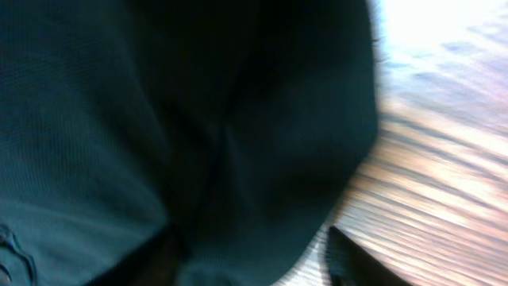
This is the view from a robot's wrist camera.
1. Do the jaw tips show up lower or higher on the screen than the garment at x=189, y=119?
lower
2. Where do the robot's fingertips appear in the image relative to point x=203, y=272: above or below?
above
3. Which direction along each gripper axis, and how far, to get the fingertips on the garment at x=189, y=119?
left by 20 millimeters; up by 42 millimeters; forward by 8 millimeters
